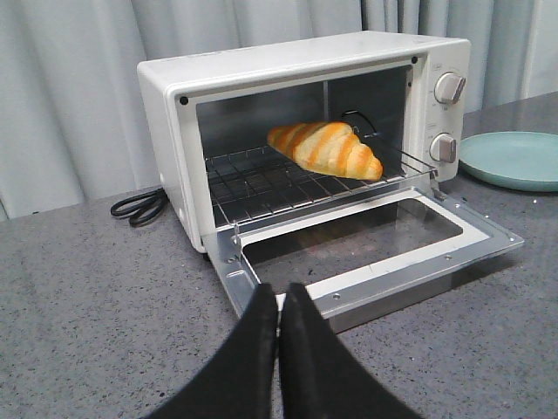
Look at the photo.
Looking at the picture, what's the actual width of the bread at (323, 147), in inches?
Best guess: 2.4 inches.

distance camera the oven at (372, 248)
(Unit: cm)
Maybe 48.5 centimetres.

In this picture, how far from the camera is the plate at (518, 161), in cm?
66.5 centimetres or so.

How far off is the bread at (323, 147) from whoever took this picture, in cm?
Looks like 47.4 centimetres.

